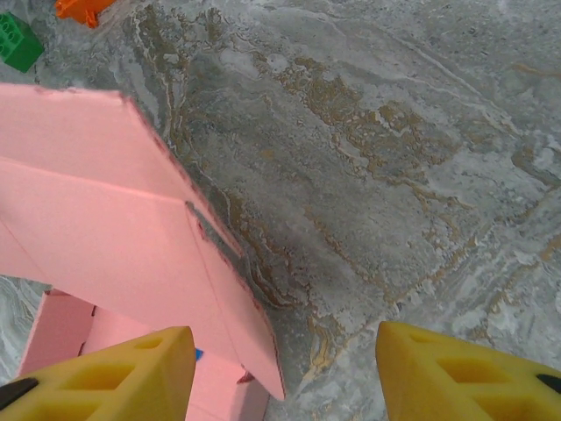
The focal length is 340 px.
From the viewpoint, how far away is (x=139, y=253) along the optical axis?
0.450ft

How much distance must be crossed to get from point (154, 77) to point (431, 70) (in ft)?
0.674

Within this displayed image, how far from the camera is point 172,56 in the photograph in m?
0.270

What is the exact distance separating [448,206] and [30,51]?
38.9cm

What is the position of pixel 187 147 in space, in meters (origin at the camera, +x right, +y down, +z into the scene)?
(-0.069, -0.046, 0.251)

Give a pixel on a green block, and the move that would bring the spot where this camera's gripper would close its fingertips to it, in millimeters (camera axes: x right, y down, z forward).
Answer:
(17, 39), offset (-247, -195, 224)

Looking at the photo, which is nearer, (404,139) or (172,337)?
(172,337)

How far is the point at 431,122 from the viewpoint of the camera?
193 millimetres

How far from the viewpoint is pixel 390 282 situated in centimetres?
18.7

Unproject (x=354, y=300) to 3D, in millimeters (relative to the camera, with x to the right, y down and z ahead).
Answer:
(41, 50, 192)

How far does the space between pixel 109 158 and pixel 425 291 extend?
6.33 inches

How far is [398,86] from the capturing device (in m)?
0.203

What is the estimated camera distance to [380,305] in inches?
7.35

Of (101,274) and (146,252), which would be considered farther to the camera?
(101,274)

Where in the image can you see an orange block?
(83, 10)

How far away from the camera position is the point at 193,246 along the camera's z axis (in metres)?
0.117

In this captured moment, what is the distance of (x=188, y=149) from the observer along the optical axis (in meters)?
0.250

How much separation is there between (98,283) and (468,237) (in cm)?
19.5
